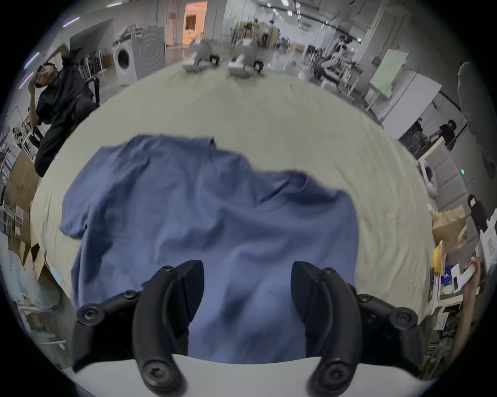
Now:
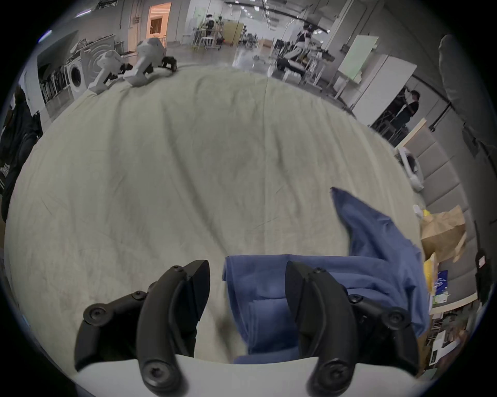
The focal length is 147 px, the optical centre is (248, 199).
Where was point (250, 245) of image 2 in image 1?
[354, 186]
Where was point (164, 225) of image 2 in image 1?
[321, 168]
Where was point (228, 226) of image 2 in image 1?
[345, 175]
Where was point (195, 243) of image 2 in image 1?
[336, 179]
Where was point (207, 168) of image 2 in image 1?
[328, 148]
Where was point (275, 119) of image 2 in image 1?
[345, 129]
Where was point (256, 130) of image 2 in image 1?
[340, 134]
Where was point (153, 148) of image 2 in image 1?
[297, 129]
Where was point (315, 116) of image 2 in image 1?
[363, 130]
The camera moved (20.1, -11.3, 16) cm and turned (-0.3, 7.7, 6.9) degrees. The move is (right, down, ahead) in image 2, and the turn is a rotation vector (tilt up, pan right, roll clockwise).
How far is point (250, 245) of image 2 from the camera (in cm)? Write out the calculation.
In image 1: (354, 186)
Lens distortion: too large to triangulate
Estimated depth ≈ 16.1 cm
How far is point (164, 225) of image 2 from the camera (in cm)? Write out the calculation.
In image 1: (321, 168)
Lens distortion: too large to triangulate
Estimated depth ≈ 14.5 cm
